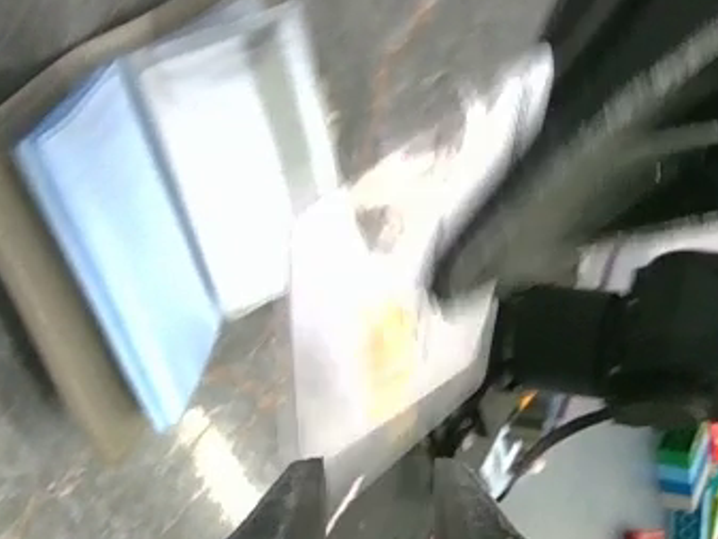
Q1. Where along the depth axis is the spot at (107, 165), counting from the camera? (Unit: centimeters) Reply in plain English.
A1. That's 26.3 centimetres.

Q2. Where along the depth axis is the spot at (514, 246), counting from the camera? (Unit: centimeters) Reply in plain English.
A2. That's 15.5 centimetres.

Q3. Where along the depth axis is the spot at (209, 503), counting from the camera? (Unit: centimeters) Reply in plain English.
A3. That's 34.2 centimetres.

